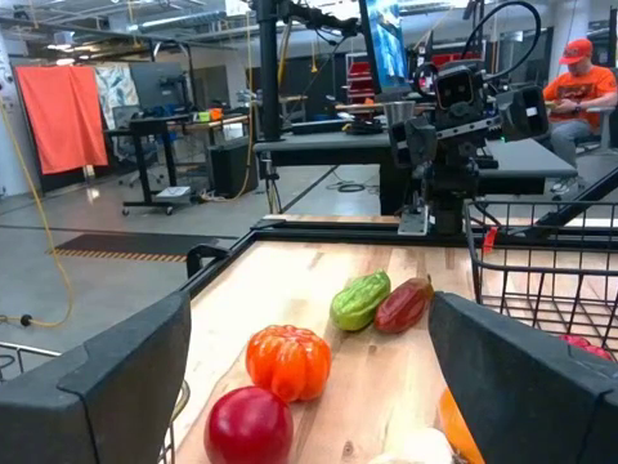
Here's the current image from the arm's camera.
Query: which way does the green fruit at (354, 303) move in the image to get to the round red tomato at (249, 429), up or down?
a. up
b. down
Result: b.
Query: From the camera's point of view, does the green fruit at (354, 303) need to move closer or farther to get to the round red tomato at (249, 429)?
a. farther
b. closer
Result: b.
Query: In this view, is the round red tomato at (249, 429) located to the right of the fingertips?
a. No
b. Yes
Result: a.
